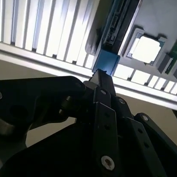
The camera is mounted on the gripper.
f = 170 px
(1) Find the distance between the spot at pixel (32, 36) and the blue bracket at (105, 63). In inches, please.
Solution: 8.0 inches.
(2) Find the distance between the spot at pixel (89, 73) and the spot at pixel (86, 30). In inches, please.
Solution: 3.4 inches.
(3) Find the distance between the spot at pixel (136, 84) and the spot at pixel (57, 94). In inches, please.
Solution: 11.5 inches.
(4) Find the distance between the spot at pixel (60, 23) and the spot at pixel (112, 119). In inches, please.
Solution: 10.3 inches.
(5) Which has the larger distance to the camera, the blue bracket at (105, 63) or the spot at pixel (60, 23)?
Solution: The spot at pixel (60, 23).
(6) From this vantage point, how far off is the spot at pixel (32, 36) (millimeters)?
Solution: 319 millimeters.
